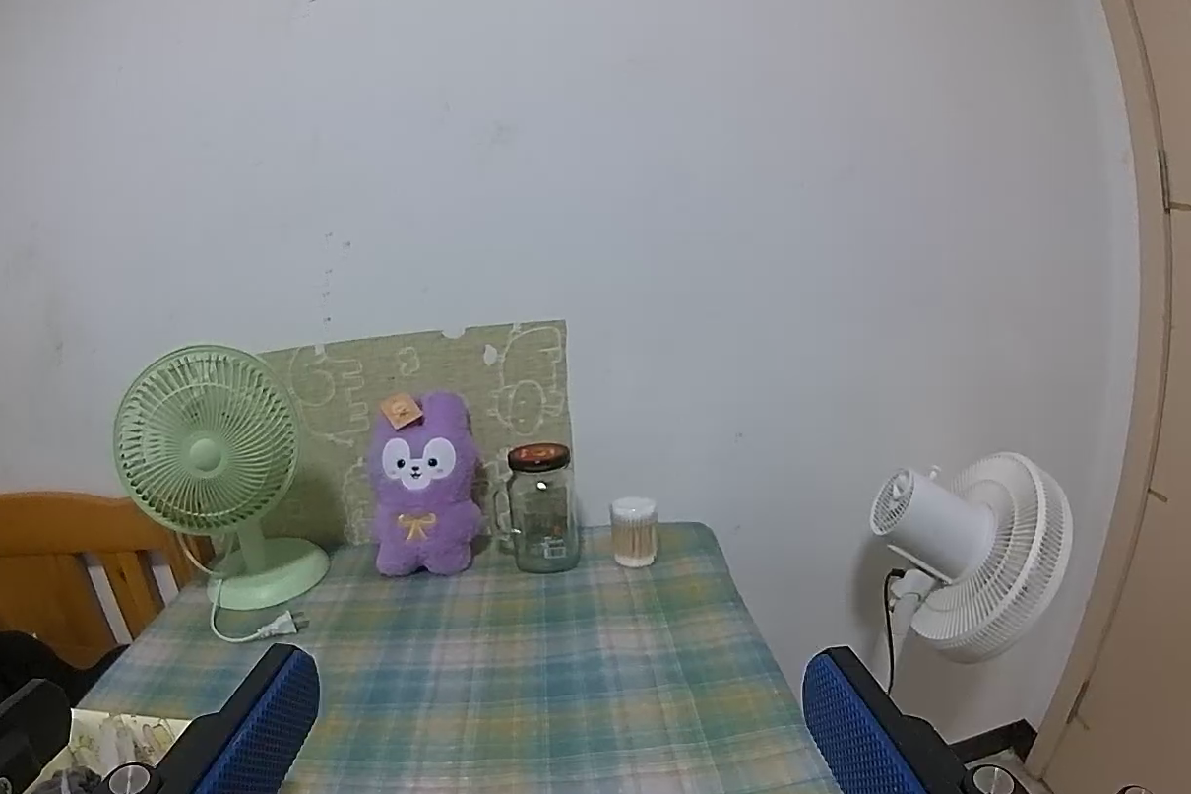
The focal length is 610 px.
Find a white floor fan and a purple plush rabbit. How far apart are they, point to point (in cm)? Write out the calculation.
White floor fan: pixel (987, 539), depth ~ 62.0 cm
Purple plush rabbit: pixel (418, 467), depth ~ 70.4 cm
Gap across the image ~ 70.7 cm
Depth gap = 70.4 - 62.0 = 8.4 cm
Distance = sqrt(gap across the image**2 + depth gap**2) = sqrt(70.7**2 + 8.4**2) = 71.2 cm
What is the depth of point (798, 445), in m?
0.791
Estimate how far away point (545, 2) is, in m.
0.585
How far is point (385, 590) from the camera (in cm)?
68.9
